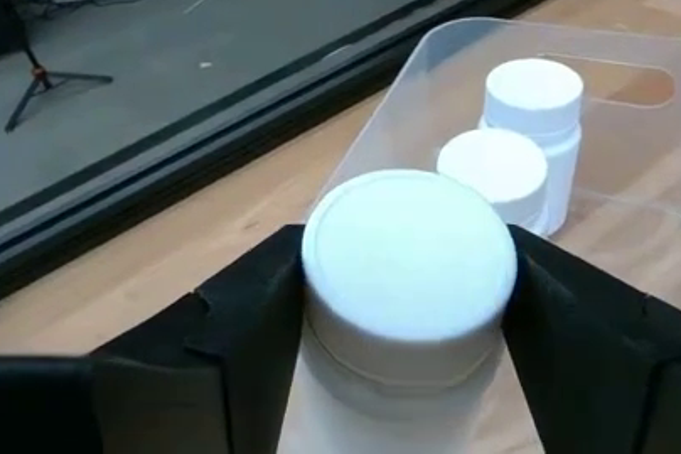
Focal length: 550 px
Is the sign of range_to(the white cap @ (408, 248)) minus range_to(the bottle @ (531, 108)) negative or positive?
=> negative
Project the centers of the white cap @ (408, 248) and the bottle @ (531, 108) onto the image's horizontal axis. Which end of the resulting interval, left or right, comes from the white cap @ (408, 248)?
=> left
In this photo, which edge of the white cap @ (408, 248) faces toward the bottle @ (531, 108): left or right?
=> right
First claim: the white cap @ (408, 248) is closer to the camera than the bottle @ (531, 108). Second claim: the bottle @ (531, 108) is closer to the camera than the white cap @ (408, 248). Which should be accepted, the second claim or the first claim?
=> the first claim
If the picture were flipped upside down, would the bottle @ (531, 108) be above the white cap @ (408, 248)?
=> no
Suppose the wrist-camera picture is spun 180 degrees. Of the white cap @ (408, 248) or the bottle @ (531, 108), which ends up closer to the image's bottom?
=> the bottle
